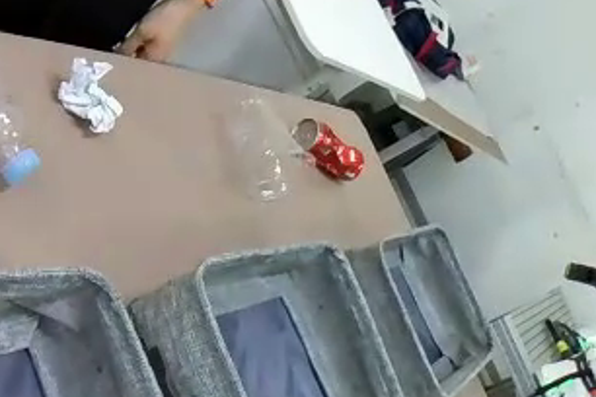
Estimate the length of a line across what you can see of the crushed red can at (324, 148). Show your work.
True span ≈ 11.7 cm
Edges: (296, 126), (357, 174)
Span in pixels = sqrt((357 - 296)^2 + (174 - 126)^2) = 78 px
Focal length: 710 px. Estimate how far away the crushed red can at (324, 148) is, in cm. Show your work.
Depth = focal length * true span / span in pixels = 710 * 11.7 / 78 = 106.5 cm
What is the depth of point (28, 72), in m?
0.60
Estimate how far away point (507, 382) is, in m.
2.08
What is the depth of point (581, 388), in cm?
207.4
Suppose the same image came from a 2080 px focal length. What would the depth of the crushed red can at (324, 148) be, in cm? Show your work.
Depth = focal length * true span / span in pixels = 2080 * 11.7 / 78 = 312.0 cm
